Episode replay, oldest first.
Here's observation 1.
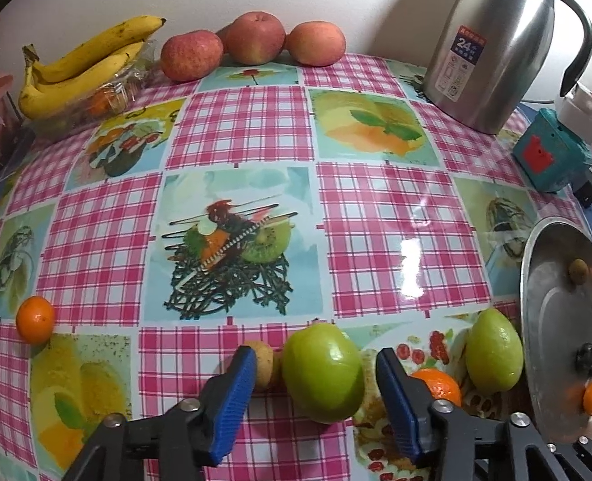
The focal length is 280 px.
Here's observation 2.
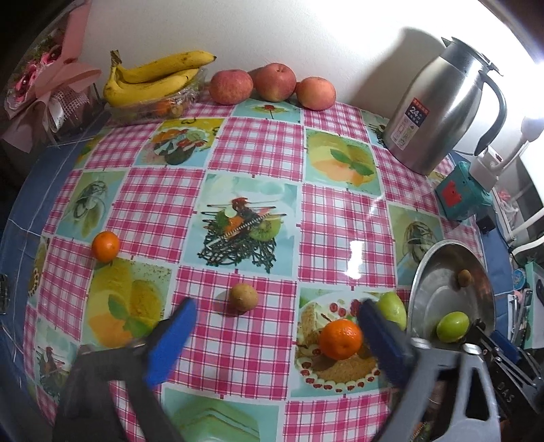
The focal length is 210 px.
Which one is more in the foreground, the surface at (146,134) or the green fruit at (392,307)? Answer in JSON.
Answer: {"estimate": "green fruit at (392,307)"}
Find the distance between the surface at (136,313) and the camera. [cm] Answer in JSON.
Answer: {"estimate_cm": 17.3}
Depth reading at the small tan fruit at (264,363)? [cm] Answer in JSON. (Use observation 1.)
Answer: {"estimate_cm": 12.2}
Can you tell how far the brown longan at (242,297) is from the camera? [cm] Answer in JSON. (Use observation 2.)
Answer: {"estimate_cm": 17.3}
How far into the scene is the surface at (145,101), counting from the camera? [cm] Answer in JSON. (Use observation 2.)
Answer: {"estimate_cm": 23.9}
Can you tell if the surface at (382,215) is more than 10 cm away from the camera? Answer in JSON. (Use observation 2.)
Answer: {"estimate": true}
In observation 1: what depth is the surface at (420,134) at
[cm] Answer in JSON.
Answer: {"estimate_cm": 24.4}
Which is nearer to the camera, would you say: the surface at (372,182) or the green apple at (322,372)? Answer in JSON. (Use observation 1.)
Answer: {"estimate": "green apple at (322,372)"}
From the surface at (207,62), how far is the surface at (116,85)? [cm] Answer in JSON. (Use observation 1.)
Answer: {"estimate_cm": 10.9}
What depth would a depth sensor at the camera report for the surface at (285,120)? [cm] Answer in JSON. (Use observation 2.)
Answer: {"estimate_cm": 30.4}
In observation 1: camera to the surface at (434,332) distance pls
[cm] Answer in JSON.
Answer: {"estimate_cm": 15.2}
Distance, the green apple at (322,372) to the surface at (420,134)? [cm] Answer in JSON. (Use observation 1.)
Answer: {"estimate_cm": 24.4}
